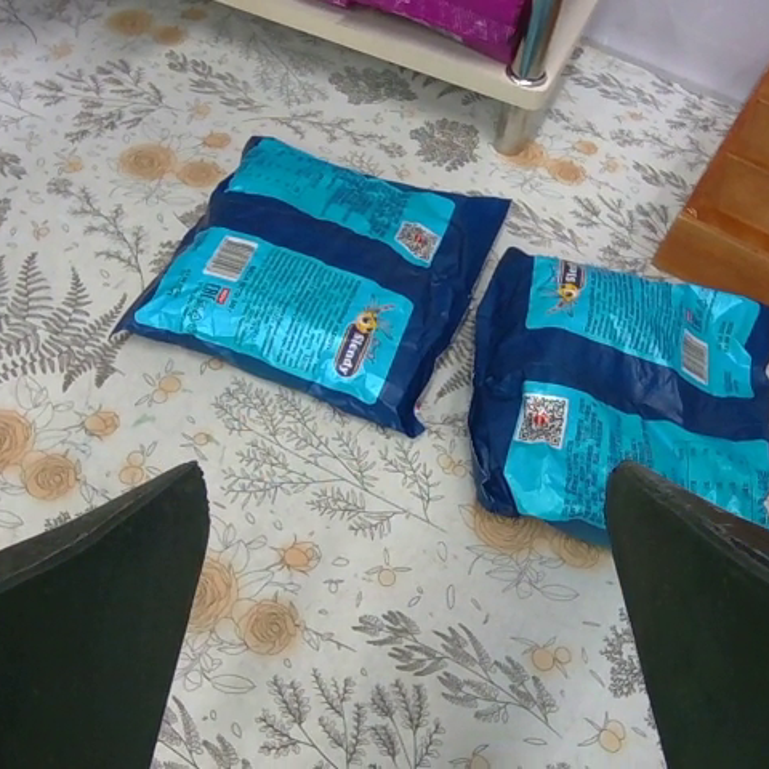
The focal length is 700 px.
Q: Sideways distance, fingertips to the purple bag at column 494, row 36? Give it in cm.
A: 5.9 centimeters right, roughly.
